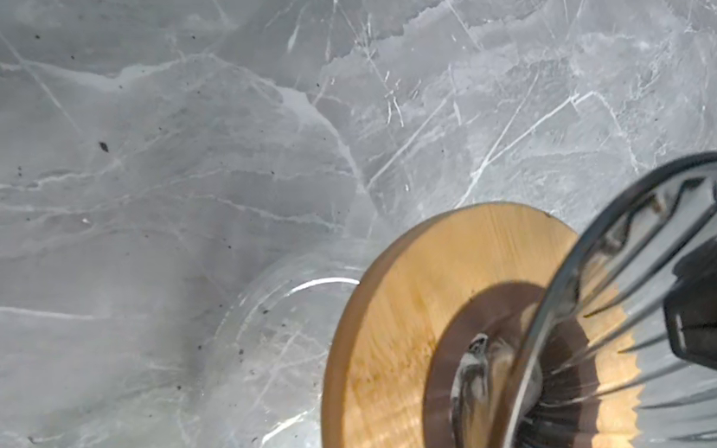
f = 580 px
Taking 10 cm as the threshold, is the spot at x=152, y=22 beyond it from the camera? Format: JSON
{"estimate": true}
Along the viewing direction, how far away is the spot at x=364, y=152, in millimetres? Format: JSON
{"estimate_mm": 273}
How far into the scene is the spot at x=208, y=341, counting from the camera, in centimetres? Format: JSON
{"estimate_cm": 23.6}
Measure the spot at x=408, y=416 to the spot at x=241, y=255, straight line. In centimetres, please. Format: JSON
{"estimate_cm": 12.9}
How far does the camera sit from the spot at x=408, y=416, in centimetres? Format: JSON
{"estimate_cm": 13.1}
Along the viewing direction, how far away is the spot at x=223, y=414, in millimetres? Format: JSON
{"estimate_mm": 235}
